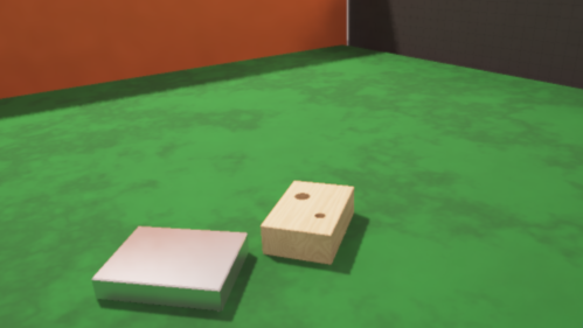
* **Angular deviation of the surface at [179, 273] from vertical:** 90 deg
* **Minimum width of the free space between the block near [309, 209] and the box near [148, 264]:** 10 millimetres
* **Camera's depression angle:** 23 deg
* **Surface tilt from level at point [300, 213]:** 0 deg
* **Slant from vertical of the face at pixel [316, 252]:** 0 deg
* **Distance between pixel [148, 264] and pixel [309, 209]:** 112 millimetres
